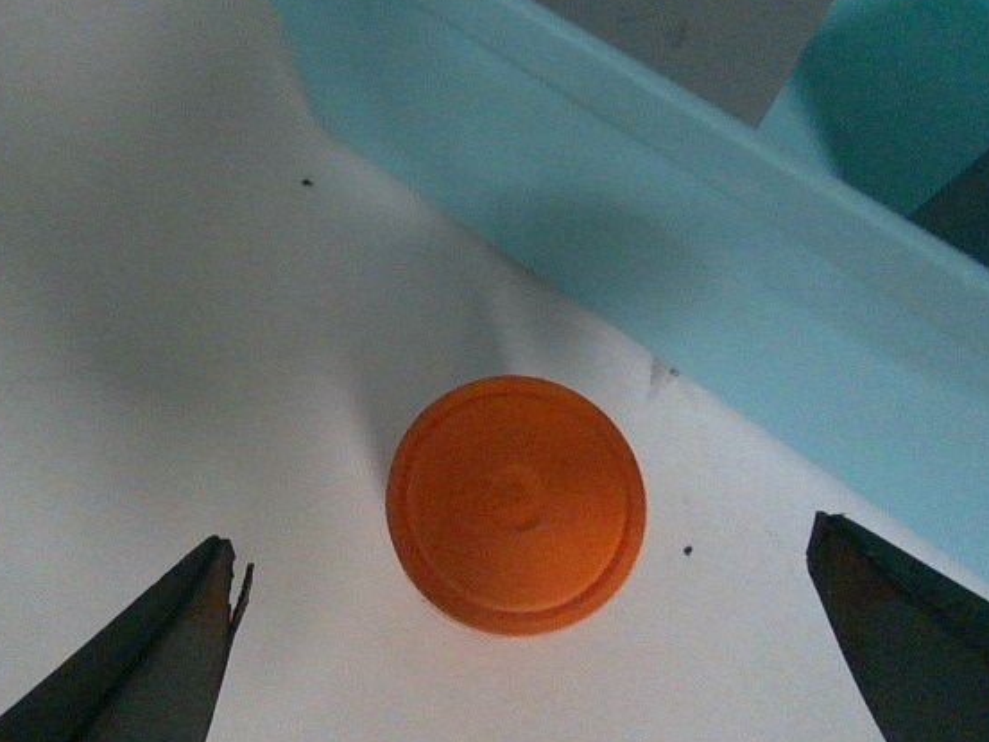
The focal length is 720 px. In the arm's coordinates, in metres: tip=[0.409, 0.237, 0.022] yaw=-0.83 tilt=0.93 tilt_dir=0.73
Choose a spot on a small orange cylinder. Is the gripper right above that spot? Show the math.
Small orange cylinder: pixel (516, 504)
Spot straight below the gripper: (479, 568)
Offset right in the image ≈ 0.007 m
Offset up in the image ≈ 0.010 m
Image right, in the arm's axes = (cos(yaw), sin(yaw)) = (cos(-0.83), sin(-0.83)) = (0.675, -0.738)
Image up, in the arm's axes = (-sin(yaw), cos(yaw)) = (0.738, 0.675)
Move = offset right · image right + offset up · image up = 0.007 · (0.675, -0.738) + 0.010 · (0.738, 0.675) = (0.012, 0.002) m
Target = tip + move = (0.409, 0.237) + (0.012, 0.002) = (0.421, 0.239) m
Distance to move = √(0.012² + 0.002²) = 0.012 m
Lined up (within 0.02 m)? 0.012 < 0.02, so yes
